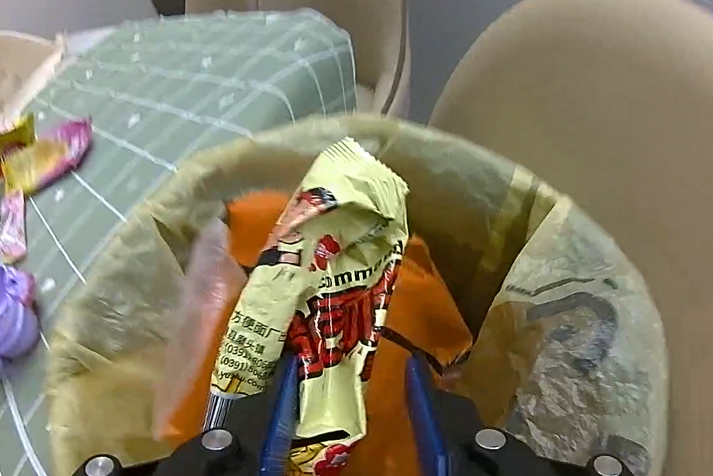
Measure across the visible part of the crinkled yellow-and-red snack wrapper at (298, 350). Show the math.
Physical span ~ 4.0 cm
Edge pixels: (225, 334), (371, 366)
Span in pixels = sqrt((371 - 225)**2 + (366 - 334)**2) = 149 px
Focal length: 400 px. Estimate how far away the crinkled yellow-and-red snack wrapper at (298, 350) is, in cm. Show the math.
Depth = focal length * physical span / span in pixels = 400 * 4.0 / 149 = 10.7 cm
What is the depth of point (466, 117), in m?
0.237
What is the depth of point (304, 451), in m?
0.096
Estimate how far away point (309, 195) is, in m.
0.102
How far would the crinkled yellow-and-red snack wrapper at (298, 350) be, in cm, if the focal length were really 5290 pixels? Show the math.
Depth = focal length * physical span / span in pixels = 5290 * 4.0 / 149 = 142.0 cm
